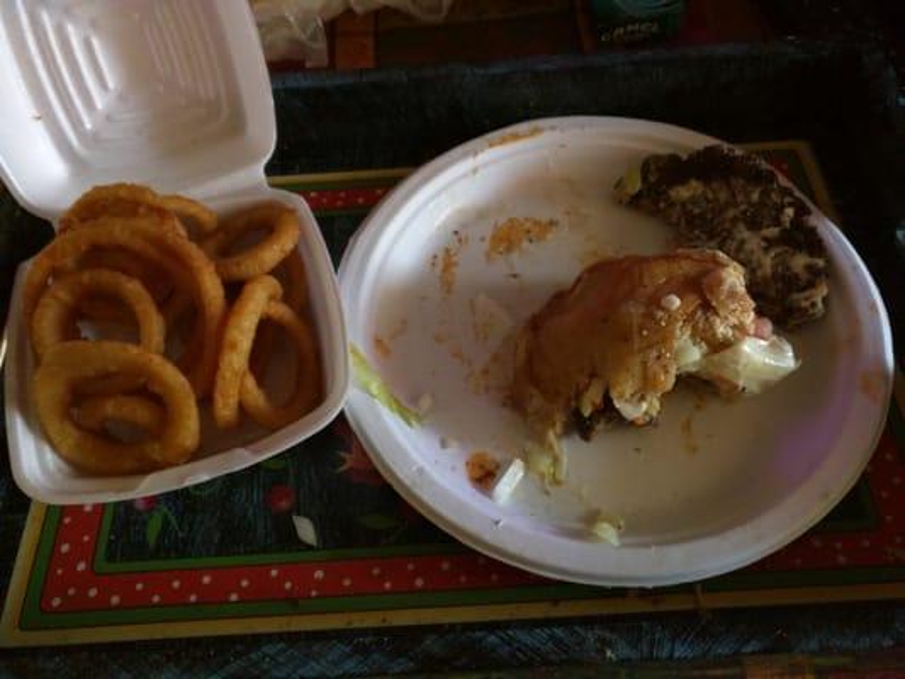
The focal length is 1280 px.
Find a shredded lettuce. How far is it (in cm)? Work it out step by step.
Location: (749, 364)
Opposite edges: (690, 370), (797, 359)
Span in the image = √((797 − 690)² + (370 − 359)²) = 108 px
Real span ≈ 4.9 cm
Depth = focal length × real span ÷ span in the image = 1280 × 4.9 ÷ 108 = 58.1 cm
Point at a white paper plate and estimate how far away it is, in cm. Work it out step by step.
Location: (625, 474)
Opposite edges: (355, 240), (829, 505)
Span in the image = √((829 − 355)² + (505 − 240)²) = 543 px
Real span ≈ 25.2 cm
Depth = focal length × real span ÷ span in the image = 1280 × 25.2 ÷ 543 = 59.4 cm
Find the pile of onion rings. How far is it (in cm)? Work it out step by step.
Location: (165, 326)
Opposite edges: (33, 398), (297, 252)
Span in the image = √((297 − 33)² + (398 − 252)²) = 302 px
Real span ≈ 13.3 cm
Depth = focal length × real span ÷ span in the image = 1280 × 13.3 ÷ 302 = 56.4 cm
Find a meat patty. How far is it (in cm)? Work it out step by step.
Location: (739, 224)
Opposite edges: (649, 157), (827, 291)
Span in the image = √((827 − 649)² + (291 − 157)²) = 223 px
Real span ≈ 10.9 cm
Depth = focal length × real span ÷ span in the image = 1280 × 10.9 ÷ 223 = 62.6 cm
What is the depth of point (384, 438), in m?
0.57
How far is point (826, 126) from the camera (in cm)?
70.6
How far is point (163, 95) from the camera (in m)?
0.63
